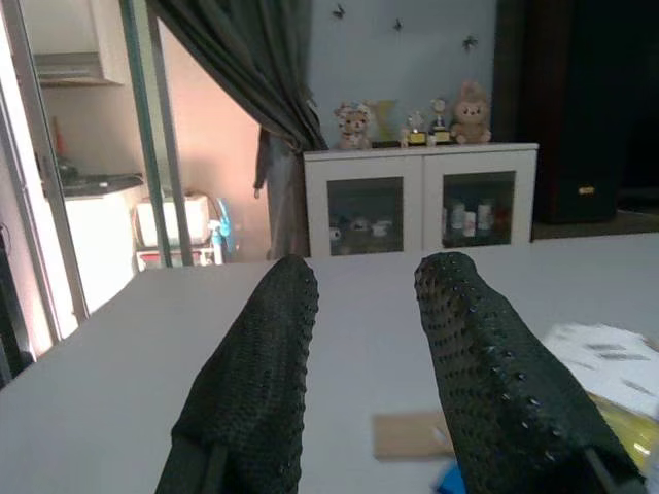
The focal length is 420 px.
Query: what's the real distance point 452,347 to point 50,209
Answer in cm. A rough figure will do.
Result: ~170 centimeters
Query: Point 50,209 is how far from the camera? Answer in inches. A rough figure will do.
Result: ~57 inches
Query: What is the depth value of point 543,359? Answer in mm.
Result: ~63 millimeters
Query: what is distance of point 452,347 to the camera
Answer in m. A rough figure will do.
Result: ~0.08 meters
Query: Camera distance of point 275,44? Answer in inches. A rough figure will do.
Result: ~52 inches
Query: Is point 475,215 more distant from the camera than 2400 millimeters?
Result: no
